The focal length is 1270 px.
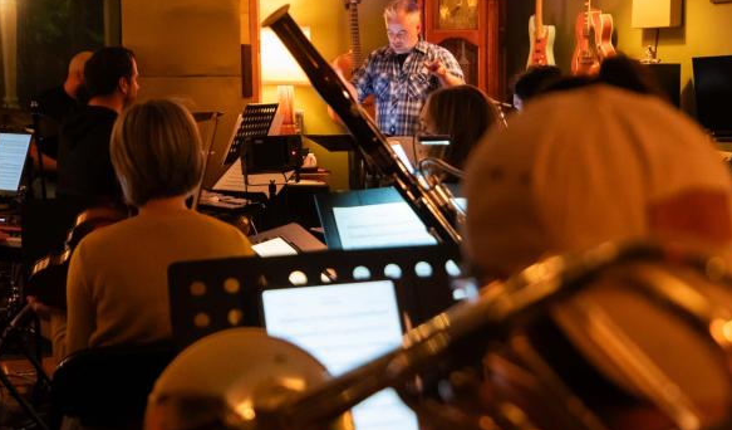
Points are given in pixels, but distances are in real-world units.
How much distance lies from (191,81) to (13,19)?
1.47m

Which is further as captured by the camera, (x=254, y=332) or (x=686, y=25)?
(x=686, y=25)

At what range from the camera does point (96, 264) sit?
2.56m

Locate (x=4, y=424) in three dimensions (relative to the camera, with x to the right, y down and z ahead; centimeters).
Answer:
(-129, 74, 451)

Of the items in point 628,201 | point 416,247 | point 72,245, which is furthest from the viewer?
point 72,245

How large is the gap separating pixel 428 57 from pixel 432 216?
593 centimetres

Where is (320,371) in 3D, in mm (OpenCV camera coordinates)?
(-39, 133, 1079)

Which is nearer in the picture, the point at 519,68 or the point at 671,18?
the point at 671,18

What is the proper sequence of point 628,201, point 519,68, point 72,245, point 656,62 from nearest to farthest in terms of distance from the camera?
point 628,201 < point 72,245 < point 656,62 < point 519,68

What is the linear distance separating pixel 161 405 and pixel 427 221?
1.10 m

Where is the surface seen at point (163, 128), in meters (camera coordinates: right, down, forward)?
(-0.43, -0.18, 2.69)

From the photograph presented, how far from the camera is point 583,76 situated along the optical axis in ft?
7.92

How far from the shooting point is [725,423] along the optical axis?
0.59 meters

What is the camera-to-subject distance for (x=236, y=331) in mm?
1115

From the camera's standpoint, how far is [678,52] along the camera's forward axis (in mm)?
7206

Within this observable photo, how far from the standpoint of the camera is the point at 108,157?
391cm

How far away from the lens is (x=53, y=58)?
830cm

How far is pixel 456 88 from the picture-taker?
3463mm

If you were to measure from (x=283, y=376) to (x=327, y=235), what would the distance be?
1.78 m

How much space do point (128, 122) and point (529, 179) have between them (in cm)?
206

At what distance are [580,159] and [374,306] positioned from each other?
3.55 ft

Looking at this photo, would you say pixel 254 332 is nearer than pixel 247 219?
Yes

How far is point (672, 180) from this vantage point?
2.48ft
